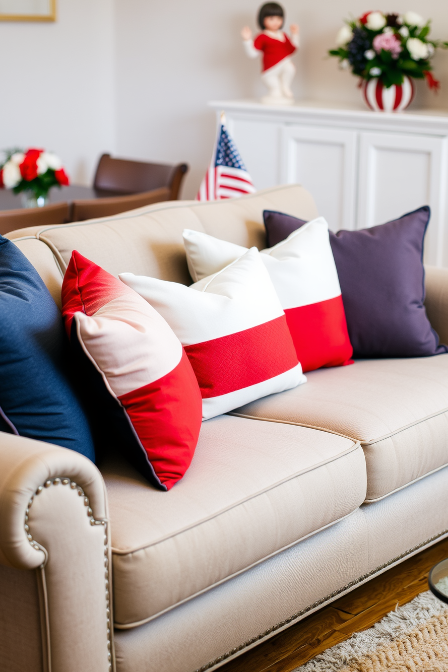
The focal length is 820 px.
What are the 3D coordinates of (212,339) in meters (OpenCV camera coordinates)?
(-0.02, 0.01, 1.77)

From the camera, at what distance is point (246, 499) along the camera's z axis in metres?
1.48

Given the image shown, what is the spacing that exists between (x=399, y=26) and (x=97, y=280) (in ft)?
8.32

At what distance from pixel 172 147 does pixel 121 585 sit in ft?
12.7

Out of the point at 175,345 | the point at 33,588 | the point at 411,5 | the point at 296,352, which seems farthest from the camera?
the point at 411,5

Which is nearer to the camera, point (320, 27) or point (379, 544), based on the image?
point (379, 544)

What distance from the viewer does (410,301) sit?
7.45ft

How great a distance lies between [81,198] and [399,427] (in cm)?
202

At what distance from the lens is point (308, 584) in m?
1.65

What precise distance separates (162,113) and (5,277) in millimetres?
3530

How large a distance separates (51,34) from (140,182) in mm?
1476

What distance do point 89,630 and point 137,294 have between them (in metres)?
0.67

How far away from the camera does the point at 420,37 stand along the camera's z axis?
11.6 ft

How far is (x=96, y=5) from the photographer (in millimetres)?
4848

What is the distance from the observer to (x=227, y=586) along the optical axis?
4.88ft

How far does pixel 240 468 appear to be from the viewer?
1561 mm

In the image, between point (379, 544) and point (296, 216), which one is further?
point (296, 216)

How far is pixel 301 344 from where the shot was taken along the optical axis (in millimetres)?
2109

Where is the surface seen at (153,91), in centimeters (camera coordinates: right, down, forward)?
(-42, -146, 486)

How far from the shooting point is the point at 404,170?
350 centimetres

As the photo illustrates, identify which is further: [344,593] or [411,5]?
[411,5]

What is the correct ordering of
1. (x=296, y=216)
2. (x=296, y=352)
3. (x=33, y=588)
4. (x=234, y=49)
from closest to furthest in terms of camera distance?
1. (x=33, y=588)
2. (x=296, y=352)
3. (x=296, y=216)
4. (x=234, y=49)

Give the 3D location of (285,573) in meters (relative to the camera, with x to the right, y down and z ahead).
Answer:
(0.12, 0.46, 1.59)
